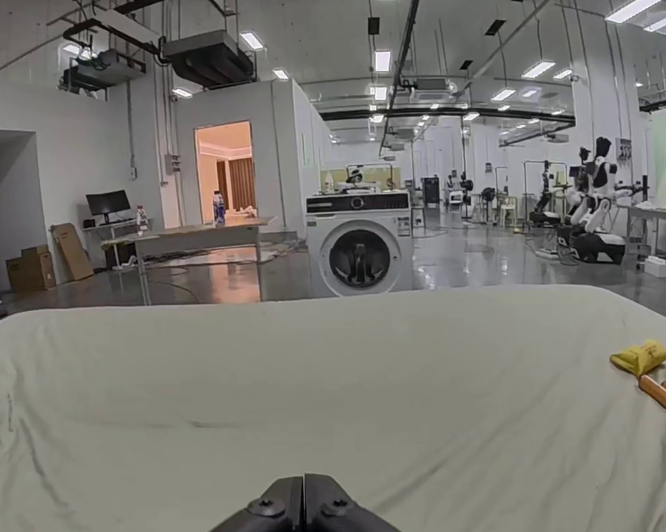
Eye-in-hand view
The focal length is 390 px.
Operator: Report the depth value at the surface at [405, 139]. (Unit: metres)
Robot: 7.78
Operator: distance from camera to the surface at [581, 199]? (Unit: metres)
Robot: 5.03
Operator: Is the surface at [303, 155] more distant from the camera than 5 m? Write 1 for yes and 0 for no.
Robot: 1
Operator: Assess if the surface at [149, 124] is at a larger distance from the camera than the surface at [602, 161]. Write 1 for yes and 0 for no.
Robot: 1
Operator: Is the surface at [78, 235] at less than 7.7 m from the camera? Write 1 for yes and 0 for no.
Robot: 1
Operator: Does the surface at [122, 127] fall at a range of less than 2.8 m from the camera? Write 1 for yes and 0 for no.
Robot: 0
